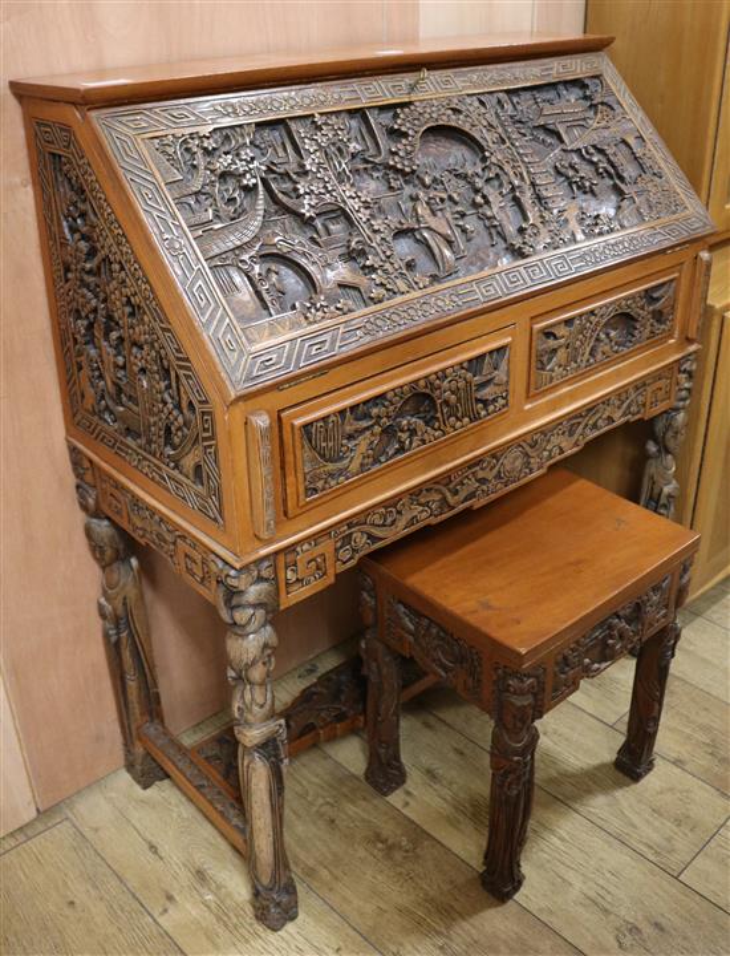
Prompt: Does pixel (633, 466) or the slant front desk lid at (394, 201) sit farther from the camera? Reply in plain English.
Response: Pixel (633, 466) sits farther back.

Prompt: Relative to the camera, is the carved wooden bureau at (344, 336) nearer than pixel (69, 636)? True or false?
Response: True

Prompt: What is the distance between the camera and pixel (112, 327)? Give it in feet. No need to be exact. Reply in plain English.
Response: Depth: 7 ft.

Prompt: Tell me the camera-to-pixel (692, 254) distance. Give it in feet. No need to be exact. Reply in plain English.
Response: Close to 8 ft.

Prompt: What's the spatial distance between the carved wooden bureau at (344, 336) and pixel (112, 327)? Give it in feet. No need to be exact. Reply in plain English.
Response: About 1 ft apart.

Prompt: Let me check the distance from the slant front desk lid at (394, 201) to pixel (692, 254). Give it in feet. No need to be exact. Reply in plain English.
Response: Best guess: 2 ft.

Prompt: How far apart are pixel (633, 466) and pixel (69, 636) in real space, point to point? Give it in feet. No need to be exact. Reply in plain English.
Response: I get 4 ft.

